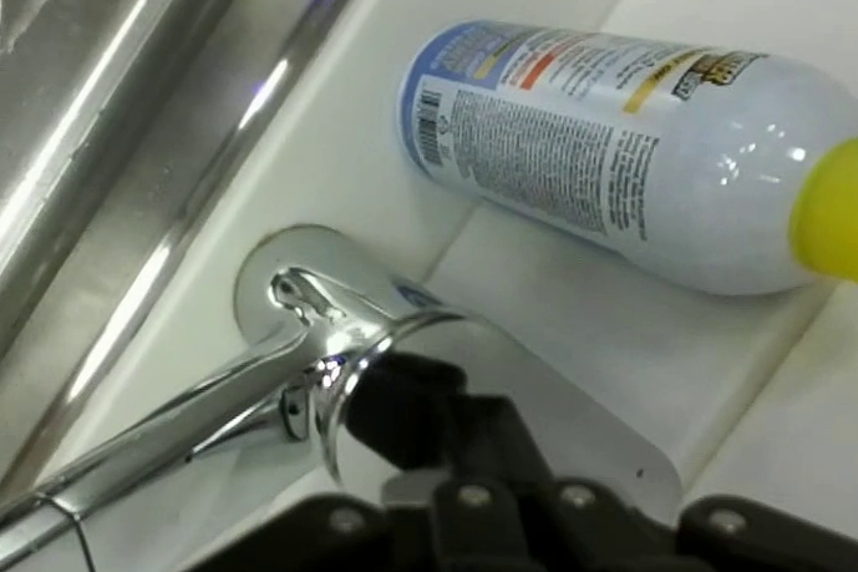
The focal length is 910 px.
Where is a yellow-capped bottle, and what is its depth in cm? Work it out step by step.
Pixel: (697, 152)
Edge pixels: (678, 282), (712, 48)
Size in pixels = sqrt((712 - 678)^2 + (282 - 48)^2) = 236 px
True size ≈ 6.2 cm
Distance from the camera = focal length * true size / size in pixels = 910 * 6.2 / 236 = 23.9 cm
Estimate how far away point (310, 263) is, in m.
0.343
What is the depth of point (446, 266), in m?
0.386
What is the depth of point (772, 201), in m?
0.223
